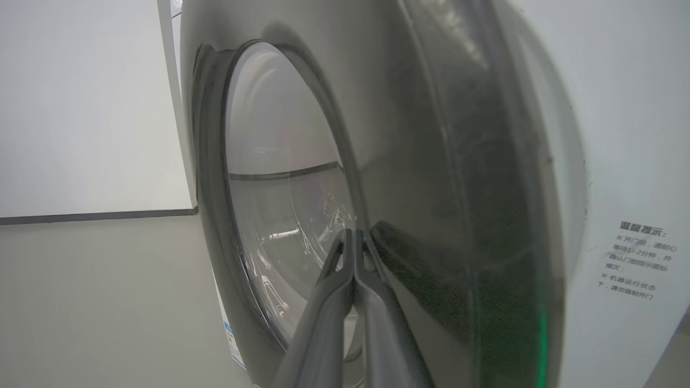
the surface at 132,165 observed depth: 44.7 in
nearer to lens (the surface at 611,66 / the surface at 190,243): The surface at 611,66
line length the surface at 582,118 to the surface at 190,243: 50.2 in
deeper of the surface at 629,244 and the surface at 129,169: The surface at 129,169
